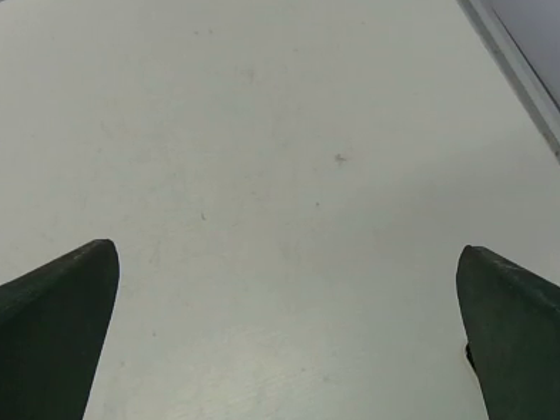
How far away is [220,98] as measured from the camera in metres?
0.591

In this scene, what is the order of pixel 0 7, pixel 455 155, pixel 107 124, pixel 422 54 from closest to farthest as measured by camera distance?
pixel 455 155 → pixel 422 54 → pixel 107 124 → pixel 0 7

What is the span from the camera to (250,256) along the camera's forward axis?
0.525 metres

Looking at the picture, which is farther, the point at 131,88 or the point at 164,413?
the point at 131,88

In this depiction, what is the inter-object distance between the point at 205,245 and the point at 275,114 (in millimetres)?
151

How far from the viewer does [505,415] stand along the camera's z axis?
0.379ft

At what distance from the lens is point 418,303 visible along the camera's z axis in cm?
48.3

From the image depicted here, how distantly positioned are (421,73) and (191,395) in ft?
1.231

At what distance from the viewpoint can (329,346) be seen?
485mm

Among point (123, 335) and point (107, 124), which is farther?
point (107, 124)

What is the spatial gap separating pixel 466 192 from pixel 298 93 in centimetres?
19.7

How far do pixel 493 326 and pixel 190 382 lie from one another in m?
0.415

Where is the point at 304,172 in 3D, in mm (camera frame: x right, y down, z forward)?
(24, -36, 544)

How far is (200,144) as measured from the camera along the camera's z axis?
1.891ft

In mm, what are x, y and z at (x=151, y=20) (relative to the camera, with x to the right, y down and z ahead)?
(-149, -221, 646)

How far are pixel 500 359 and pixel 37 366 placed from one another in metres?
0.092

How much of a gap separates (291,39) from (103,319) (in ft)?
1.667

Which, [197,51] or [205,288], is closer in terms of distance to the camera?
[205,288]

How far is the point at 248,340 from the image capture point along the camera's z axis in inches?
19.67

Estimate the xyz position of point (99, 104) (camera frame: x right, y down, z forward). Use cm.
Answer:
(-19.9, -11.6, 61.8)

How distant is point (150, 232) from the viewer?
1.815ft

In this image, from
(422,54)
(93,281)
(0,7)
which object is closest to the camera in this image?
(93,281)

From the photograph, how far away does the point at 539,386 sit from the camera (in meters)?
0.100
